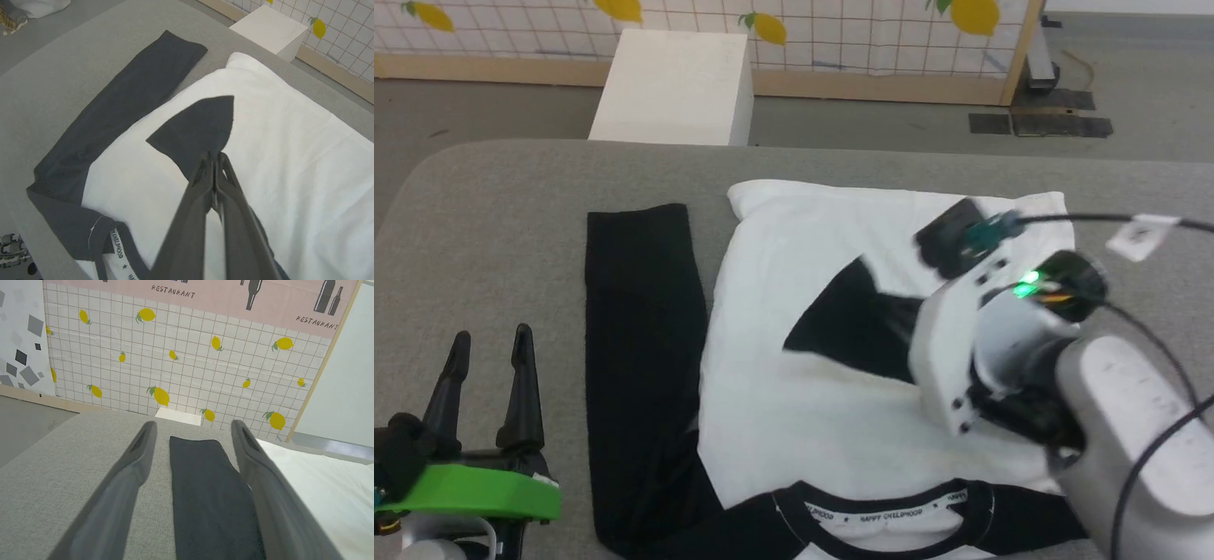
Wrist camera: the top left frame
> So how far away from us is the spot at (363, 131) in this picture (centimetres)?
around 26.0 centimeters
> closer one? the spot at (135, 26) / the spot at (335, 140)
the spot at (335, 140)
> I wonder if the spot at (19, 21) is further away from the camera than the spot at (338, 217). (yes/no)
yes
